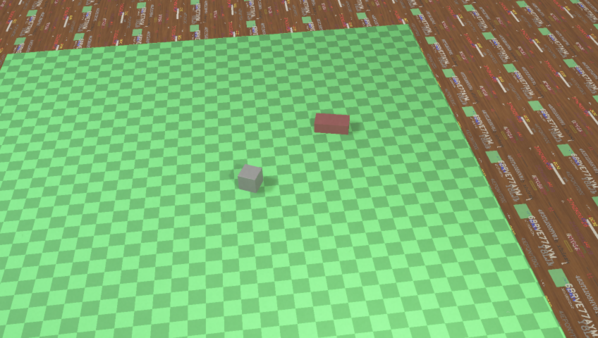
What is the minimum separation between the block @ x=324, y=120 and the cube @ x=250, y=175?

16 centimetres

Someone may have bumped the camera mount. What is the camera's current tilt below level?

43°

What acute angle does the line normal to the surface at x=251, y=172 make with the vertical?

0°

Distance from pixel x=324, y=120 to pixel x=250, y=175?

20 centimetres

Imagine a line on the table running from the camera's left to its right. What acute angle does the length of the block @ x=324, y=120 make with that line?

7°

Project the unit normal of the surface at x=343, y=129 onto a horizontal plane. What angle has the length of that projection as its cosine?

1°

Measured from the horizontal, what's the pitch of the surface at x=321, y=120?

1°

